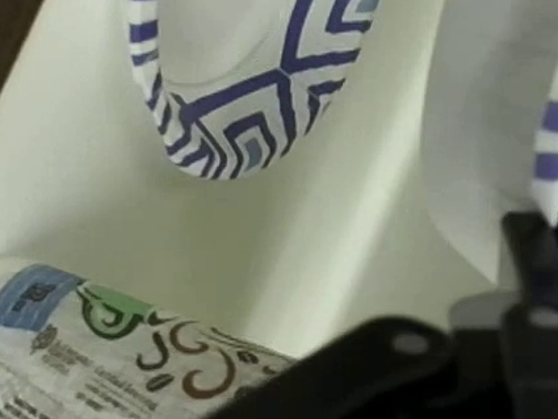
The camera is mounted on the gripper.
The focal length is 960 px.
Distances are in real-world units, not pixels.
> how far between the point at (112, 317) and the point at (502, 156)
158 millimetres
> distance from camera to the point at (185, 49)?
355 millimetres
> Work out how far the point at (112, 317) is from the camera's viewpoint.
291 millimetres
